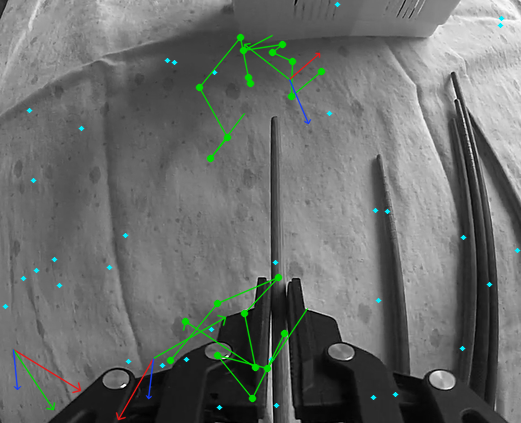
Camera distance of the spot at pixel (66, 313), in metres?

0.142 meters.

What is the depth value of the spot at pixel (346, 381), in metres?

0.071 meters from the camera.

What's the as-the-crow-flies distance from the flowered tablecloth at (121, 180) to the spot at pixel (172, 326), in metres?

It's about 0.077 meters.

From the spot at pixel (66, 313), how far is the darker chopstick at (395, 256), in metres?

Around 0.168 meters.

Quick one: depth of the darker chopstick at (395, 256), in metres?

Approximately 0.144 meters.

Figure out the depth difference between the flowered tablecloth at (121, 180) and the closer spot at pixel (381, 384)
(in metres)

Close to 0.091 meters.

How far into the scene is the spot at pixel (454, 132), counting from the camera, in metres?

0.160 meters.

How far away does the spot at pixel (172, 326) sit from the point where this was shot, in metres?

The camera is 0.141 meters from the spot at pixel (172, 326).

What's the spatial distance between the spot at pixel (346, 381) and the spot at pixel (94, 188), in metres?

Straight line: 0.148 meters.

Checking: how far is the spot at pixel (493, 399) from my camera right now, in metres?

Roughly 0.124 meters.

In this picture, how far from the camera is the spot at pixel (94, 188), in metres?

About 0.155 meters.

